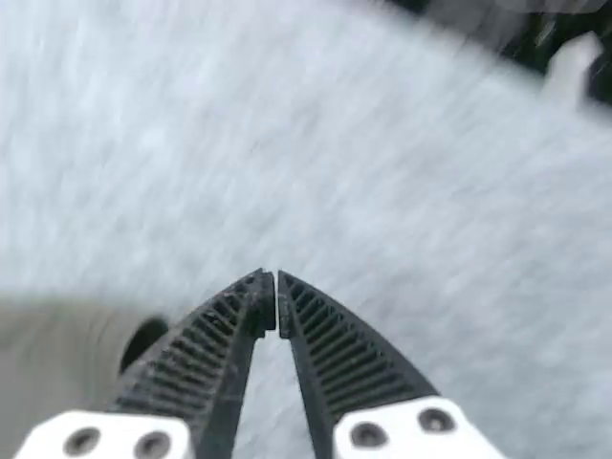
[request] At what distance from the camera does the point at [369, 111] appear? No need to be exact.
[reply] About 22 centimeters
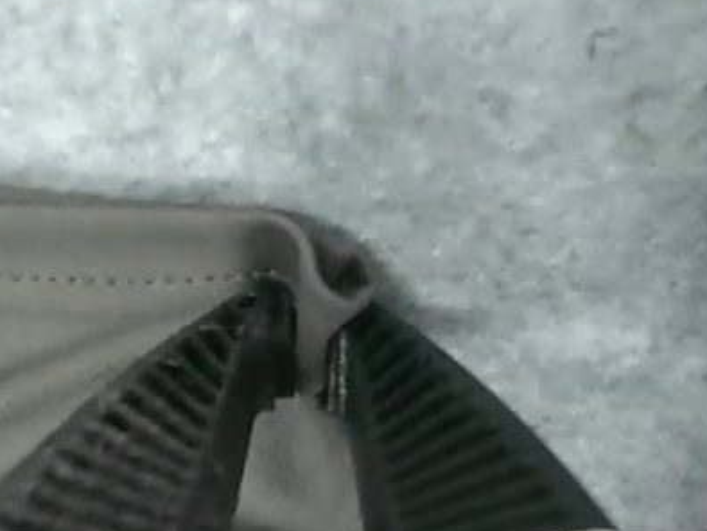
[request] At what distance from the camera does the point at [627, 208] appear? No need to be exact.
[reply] About 11 centimeters
